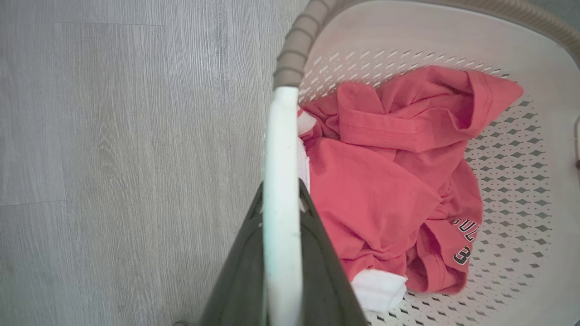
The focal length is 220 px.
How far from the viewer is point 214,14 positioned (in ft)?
1.479

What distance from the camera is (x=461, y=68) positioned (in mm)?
175

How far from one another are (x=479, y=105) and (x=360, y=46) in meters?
0.113

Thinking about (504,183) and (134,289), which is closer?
(504,183)

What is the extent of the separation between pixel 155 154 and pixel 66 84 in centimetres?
19.3

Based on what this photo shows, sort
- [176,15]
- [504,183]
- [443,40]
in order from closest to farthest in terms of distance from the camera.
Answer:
[443,40] → [504,183] → [176,15]

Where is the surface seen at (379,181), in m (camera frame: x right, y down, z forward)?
(0.075, 0.022, 0.180)

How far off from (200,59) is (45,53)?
26.2 centimetres

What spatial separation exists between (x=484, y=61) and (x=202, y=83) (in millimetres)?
429

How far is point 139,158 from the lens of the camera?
402 mm

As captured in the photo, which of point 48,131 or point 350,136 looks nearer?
point 350,136

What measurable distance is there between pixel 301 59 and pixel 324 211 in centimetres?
11.6

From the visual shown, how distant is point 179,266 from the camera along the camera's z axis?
1.358ft

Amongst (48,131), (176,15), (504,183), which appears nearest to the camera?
(504,183)

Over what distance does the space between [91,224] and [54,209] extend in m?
0.065

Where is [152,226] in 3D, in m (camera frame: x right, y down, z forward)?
(-0.251, 0.131, 0.403)

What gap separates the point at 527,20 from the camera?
0.393ft

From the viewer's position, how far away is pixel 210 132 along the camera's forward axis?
43.9 cm

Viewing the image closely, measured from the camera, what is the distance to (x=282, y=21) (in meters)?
0.494

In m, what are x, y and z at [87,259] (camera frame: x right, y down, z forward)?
(-0.354, 0.184, 0.374)

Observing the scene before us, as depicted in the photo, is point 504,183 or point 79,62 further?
point 79,62

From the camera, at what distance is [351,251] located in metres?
0.172

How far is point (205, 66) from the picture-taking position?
1.452 ft
